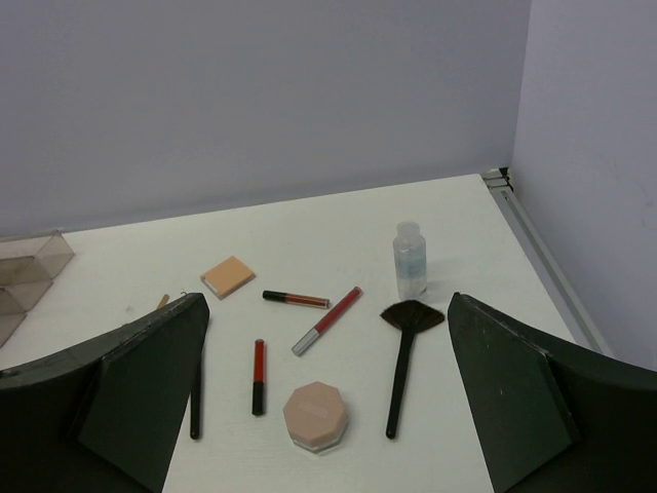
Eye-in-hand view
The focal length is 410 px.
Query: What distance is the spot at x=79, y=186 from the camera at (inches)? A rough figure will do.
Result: I'd estimate 33 inches.
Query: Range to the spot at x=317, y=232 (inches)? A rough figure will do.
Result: 28 inches.
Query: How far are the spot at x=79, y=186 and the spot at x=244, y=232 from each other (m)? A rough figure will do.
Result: Somewhere around 0.39 meters.
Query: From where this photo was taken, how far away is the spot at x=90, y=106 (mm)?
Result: About 727 millimeters.
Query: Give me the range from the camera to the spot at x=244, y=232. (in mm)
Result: Roughly 750 millimeters from the viewpoint.
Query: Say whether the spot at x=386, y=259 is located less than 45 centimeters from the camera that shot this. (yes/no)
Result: No
